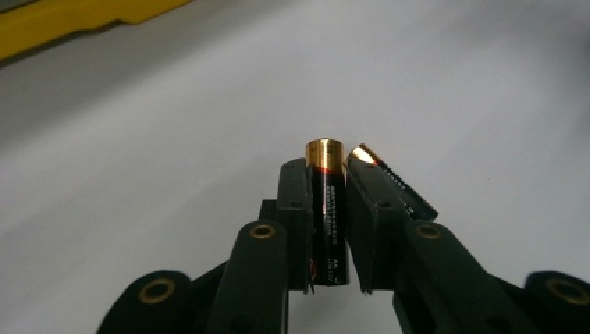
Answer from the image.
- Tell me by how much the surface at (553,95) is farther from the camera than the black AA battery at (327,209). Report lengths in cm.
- 9.6 centimeters.
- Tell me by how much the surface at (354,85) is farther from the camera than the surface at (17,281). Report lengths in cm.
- 6.2 centimeters.
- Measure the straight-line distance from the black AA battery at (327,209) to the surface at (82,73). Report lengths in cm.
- 16.9 centimeters.
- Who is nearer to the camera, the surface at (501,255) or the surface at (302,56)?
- The surface at (501,255).
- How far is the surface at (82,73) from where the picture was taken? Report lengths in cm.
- 17.4 centimeters.
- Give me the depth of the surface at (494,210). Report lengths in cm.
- 15.4 centimeters.
